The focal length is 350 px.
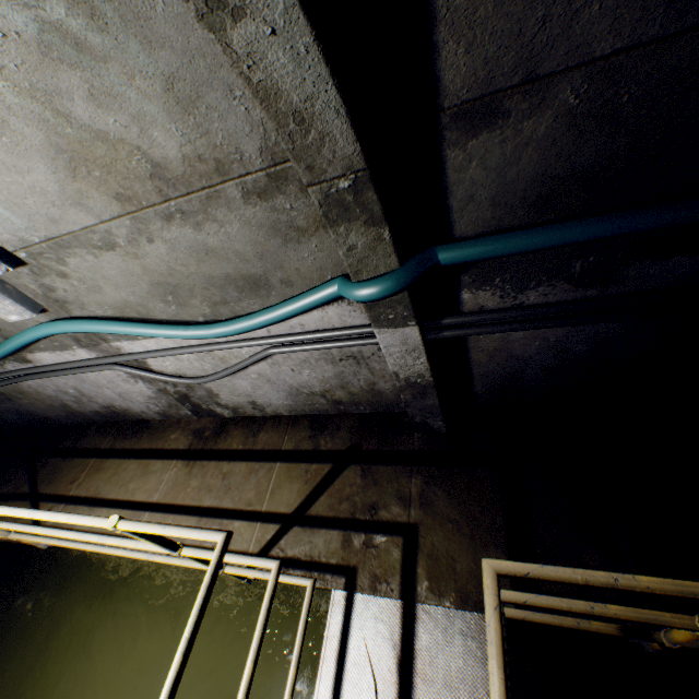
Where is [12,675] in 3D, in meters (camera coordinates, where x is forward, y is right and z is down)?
(3.72, -3.59, 3.47)

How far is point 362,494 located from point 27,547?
490cm

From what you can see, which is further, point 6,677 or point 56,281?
point 6,677

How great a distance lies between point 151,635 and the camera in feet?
11.6

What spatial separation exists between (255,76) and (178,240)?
125 cm

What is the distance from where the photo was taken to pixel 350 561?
2455 mm

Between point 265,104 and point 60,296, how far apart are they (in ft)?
8.19

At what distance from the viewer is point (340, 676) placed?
207 centimetres

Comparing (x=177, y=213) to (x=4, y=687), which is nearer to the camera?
(x=177, y=213)

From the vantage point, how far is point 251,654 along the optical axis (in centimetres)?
164

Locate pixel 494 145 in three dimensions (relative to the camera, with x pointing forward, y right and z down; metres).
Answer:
(1.40, 0.58, -0.82)

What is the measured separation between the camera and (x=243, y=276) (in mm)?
2207

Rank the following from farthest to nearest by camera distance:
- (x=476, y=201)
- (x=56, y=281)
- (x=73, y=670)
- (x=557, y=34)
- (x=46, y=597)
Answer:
(x=46, y=597), (x=73, y=670), (x=56, y=281), (x=476, y=201), (x=557, y=34)

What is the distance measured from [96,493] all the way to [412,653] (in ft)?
11.5

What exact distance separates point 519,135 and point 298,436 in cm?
283

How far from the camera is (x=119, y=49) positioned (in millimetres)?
1156

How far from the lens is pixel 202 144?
150 cm

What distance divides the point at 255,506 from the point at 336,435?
3.00 feet

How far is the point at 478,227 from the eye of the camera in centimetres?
171

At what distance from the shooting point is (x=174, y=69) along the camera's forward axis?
1.22 meters

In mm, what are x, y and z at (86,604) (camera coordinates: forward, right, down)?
(3984, -2995, 2907)

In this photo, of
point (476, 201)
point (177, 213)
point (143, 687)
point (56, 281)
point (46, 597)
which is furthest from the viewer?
point (46, 597)

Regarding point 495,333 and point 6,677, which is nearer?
point 495,333
